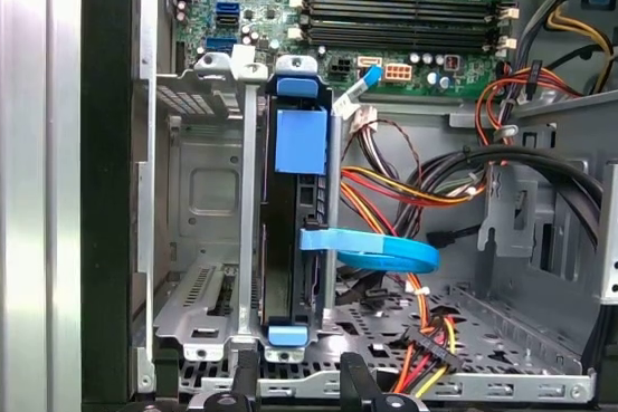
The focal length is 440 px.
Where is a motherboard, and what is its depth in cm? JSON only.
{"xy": [357, 0], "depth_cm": 31.2}
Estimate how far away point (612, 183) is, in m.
0.184
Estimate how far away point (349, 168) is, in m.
0.287
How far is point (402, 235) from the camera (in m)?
0.280
